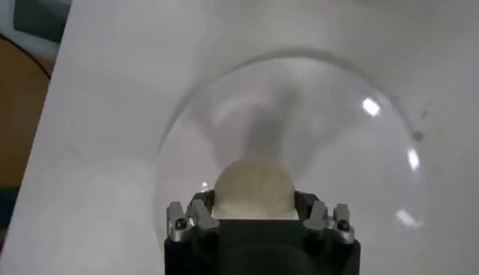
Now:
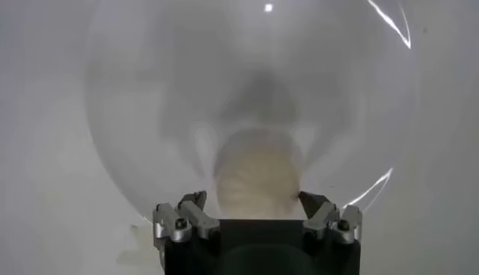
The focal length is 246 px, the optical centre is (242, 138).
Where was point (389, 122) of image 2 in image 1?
[393, 238]
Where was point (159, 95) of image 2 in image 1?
[210, 183]
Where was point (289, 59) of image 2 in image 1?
[319, 173]
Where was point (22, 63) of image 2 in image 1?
[110, 138]
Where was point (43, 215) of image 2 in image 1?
[92, 261]
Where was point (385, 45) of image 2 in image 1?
[400, 175]
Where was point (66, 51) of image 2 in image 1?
[146, 135]
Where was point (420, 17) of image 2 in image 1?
[434, 156]
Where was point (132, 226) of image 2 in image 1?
out of view
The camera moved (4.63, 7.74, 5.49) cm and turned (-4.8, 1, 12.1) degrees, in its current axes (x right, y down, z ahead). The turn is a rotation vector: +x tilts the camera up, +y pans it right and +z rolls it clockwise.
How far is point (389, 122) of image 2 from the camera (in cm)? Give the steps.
Same point in image 1: (393, 238)
Lens distortion: small
With the camera's turn undone = (393, 238) rotated by (4.8, -1, -12.1) degrees = (398, 182)
Parallax in y = 182 - 122 = 60 px
Pixels from centre = 182 - 138 = 44 px
Depth = (focal length · move down - pixels from centre · move ahead) / parallax = (246 · 7.74 - 44 · 5.49) / 60 = (1904.04 - 241.56) / 60 = 1662.48 / 60 = 27.7 cm
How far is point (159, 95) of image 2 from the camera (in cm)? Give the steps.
Same point in image 1: (210, 183)
Lens distortion: small
With the camera's turn undone = (210, 183) rotated by (4.8, -1, -12.1) degrees = (214, 168)
Parallax in y = 168 - 95 = 73 px
Pixels from centre = 168 - 138 = 30 px
Depth = (focal length · move down - pixels from centre · move ahead) / parallax = (246 · 7.74 - 30 · 5.49) / 73 = (1904.04 - 164.7) / 73 = 1739.34 / 73 = 23.8 cm
